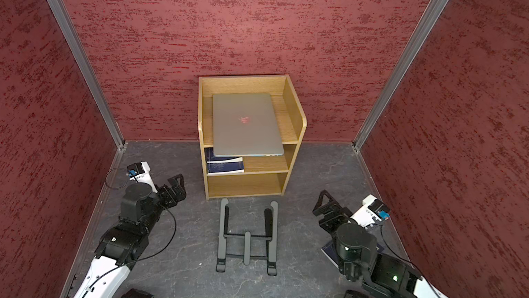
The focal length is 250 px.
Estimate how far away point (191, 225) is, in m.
0.958
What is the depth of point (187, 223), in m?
0.958
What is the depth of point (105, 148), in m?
1.144
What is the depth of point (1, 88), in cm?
61.4
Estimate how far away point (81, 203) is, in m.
0.969
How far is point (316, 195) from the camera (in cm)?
104.9
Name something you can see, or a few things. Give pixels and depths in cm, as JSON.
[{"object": "black laptop stand", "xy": [247, 247], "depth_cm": 86.2}]
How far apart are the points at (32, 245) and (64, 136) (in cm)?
35.5
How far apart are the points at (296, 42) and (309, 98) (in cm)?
26.1
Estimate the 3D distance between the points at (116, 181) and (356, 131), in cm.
114.9
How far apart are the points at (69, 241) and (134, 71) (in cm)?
67.6
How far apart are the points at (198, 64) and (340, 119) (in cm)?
69.5
